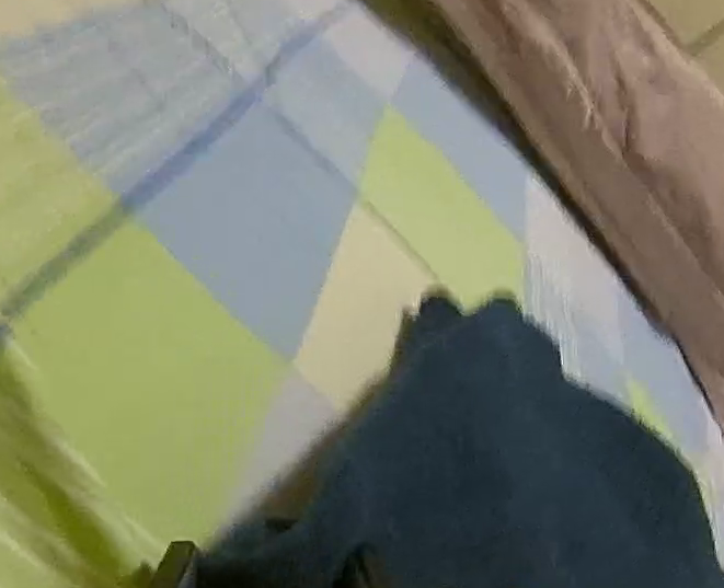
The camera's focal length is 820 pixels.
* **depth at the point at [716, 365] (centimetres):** 81
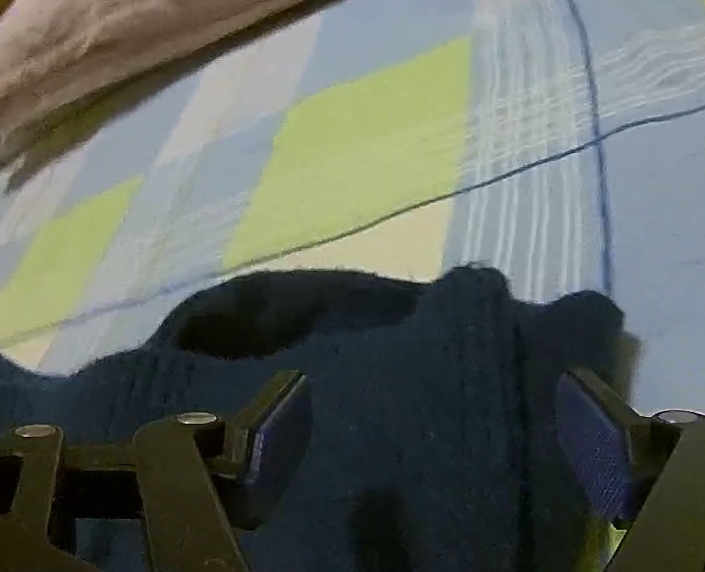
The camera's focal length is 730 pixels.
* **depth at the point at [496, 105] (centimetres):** 38
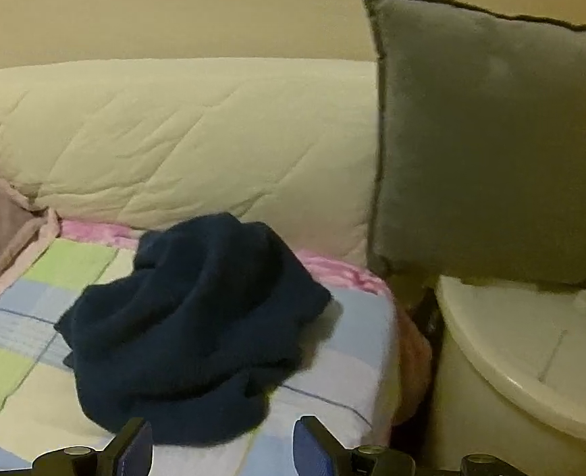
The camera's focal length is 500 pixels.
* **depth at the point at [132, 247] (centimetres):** 82
